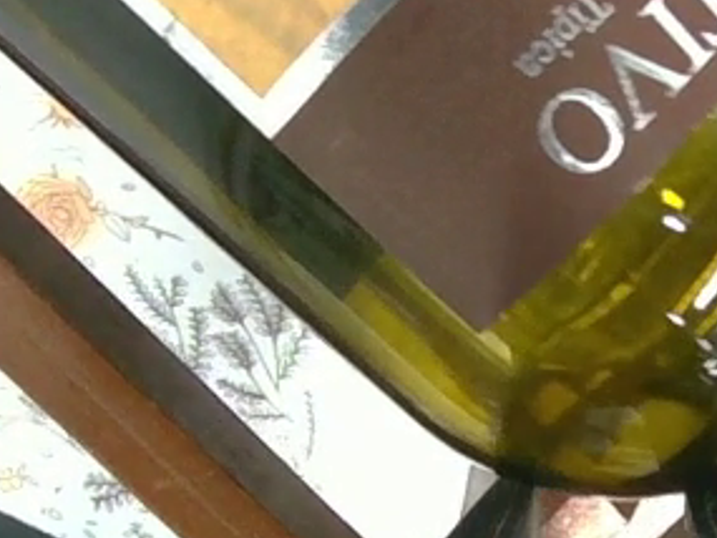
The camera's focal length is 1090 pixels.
nearer the camera? the surface at (615,270) or the surface at (192,431)
surface at (615,270)

What distance is the surface at (499,106) from the camera at (centimetres)? Round it.
10

From the camera's point of view, is the surface at (406,330) more than 30 centimetres away? Yes or no?
No.

What distance is there between the surface at (366,204) and the surface at (587,353) (centimetres)? Round it.
3

how far away is the surface at (366,204) from the camera in this shot
Use centimetres. Round it.
11

How far away does the surface at (562,295) sit from the point where this was shot (centimetres)? Round it.
11

